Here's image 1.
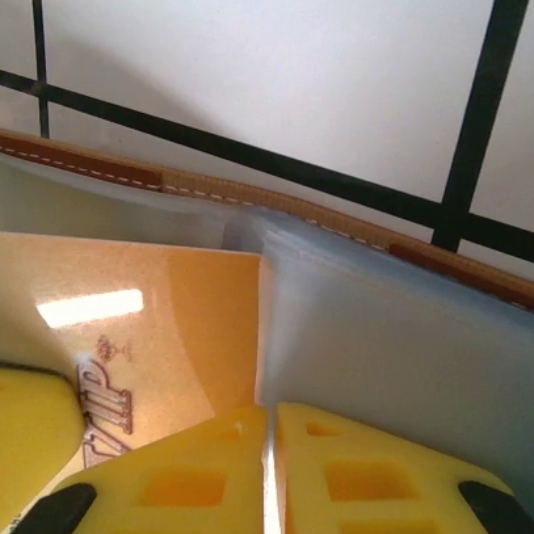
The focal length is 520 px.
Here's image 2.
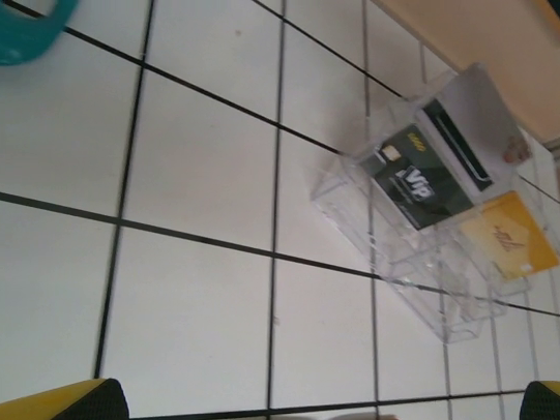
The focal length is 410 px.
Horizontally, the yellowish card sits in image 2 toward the right.
